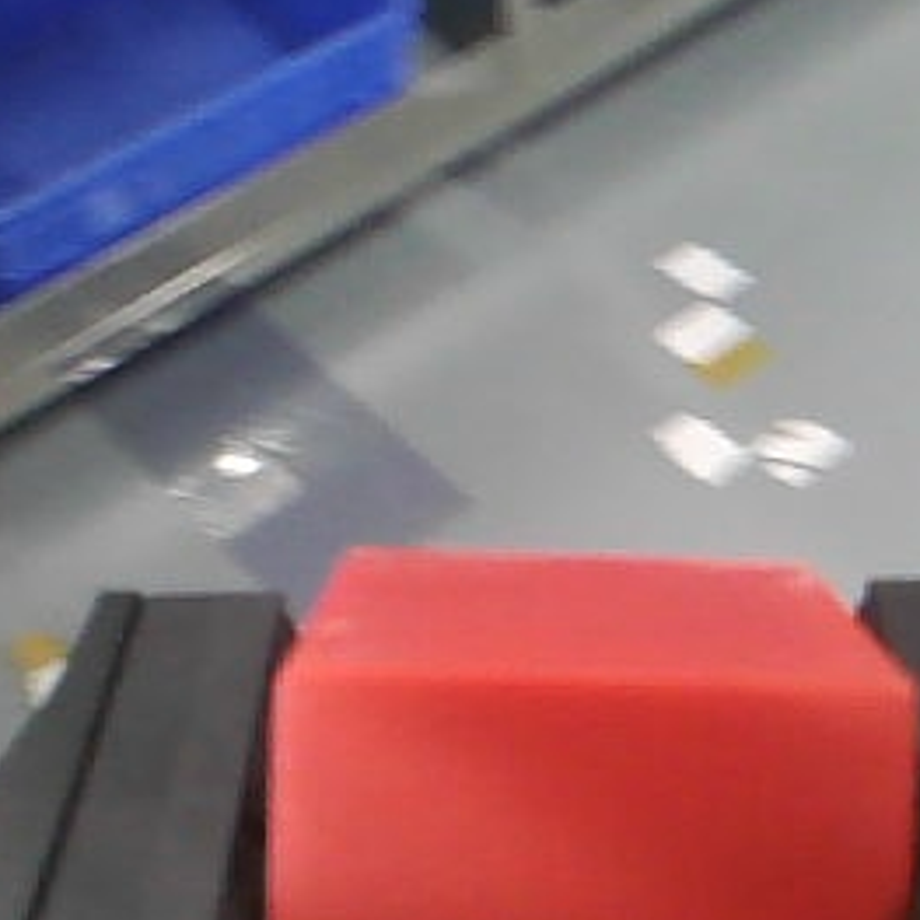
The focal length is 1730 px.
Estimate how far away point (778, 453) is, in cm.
144.0
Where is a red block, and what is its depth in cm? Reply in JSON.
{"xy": [589, 809], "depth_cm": 8.6}
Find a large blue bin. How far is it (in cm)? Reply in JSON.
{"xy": [54, 92], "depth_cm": 153.9}
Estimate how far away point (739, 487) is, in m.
1.44
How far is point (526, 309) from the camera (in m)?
1.57
